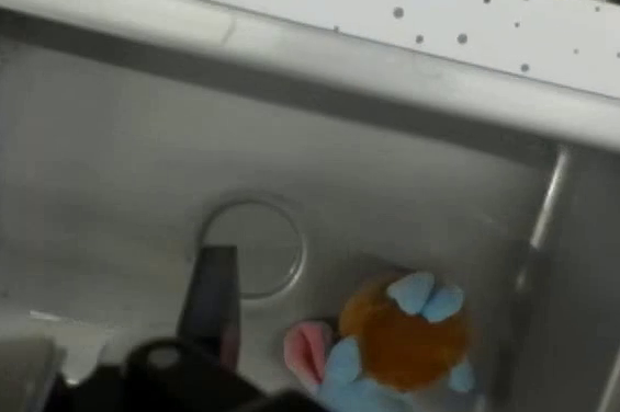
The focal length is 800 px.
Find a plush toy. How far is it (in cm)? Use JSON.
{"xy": [405, 330], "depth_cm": 28.5}
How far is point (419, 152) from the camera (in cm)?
29.7
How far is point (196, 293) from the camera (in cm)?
13.5
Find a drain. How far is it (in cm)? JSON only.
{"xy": [249, 226], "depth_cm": 30.7}
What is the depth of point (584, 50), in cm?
22.7
